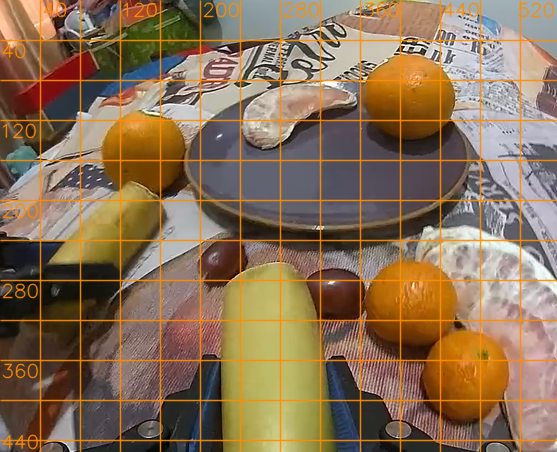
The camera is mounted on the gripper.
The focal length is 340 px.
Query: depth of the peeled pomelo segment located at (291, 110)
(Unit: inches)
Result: about 10.0 in
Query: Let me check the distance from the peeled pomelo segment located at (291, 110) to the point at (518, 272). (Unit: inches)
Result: about 7.7 in
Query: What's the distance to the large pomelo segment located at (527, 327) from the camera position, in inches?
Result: about 4.1 in
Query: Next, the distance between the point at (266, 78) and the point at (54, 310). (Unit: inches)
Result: about 12.2 in
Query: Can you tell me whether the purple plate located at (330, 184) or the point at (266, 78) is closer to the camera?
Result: the purple plate located at (330, 184)
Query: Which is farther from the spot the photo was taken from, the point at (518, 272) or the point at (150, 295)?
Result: the point at (150, 295)
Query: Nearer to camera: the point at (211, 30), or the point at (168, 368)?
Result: the point at (168, 368)
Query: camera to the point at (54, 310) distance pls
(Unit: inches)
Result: about 5.3 in
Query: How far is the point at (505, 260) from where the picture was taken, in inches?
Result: about 4.9 in
